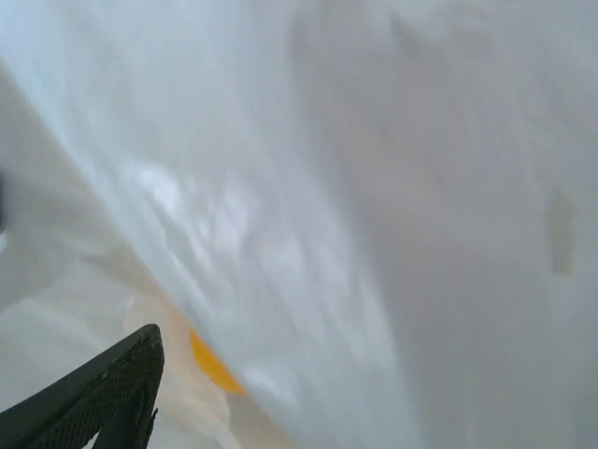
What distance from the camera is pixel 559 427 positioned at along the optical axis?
163 millimetres

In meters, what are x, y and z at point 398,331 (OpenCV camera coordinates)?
(0.060, 0.064, 0.215)

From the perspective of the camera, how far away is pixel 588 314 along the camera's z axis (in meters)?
0.168

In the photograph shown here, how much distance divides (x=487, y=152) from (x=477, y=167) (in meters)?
0.011

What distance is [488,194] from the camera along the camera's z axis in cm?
21.1

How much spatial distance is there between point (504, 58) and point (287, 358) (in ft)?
0.773

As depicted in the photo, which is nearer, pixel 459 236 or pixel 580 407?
pixel 580 407

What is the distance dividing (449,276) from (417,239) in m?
0.029

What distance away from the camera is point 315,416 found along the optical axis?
0.750 feet

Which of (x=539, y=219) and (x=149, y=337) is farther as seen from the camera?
(x=539, y=219)

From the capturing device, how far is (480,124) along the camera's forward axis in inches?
8.88

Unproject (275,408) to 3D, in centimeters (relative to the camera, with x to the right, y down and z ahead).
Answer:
(-1.4, 12.2, 24.1)

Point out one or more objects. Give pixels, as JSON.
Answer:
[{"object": "film", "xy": [374, 187]}, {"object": "orange fruit", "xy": [211, 365]}]

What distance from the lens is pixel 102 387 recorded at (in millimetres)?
72

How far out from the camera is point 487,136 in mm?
221

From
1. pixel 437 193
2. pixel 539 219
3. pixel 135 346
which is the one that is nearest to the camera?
pixel 135 346

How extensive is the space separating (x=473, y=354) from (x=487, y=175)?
0.333 ft

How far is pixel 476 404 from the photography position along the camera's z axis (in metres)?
0.184
